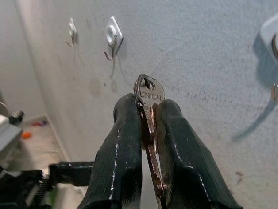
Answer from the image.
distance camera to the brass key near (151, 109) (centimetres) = 10
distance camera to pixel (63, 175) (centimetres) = 17
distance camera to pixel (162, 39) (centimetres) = 21
